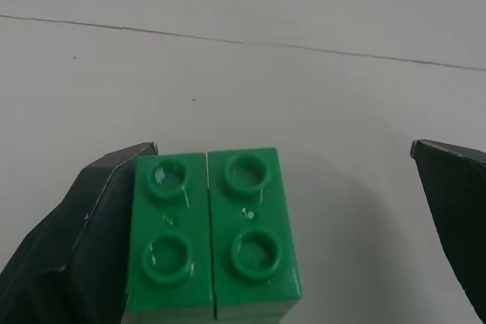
What does the green cube at pixel (x=255, y=270) measure across? Answer: 1.7 cm
How much does the green cube at pixel (x=255, y=270) measure along its longest side? Answer: 3.7 cm
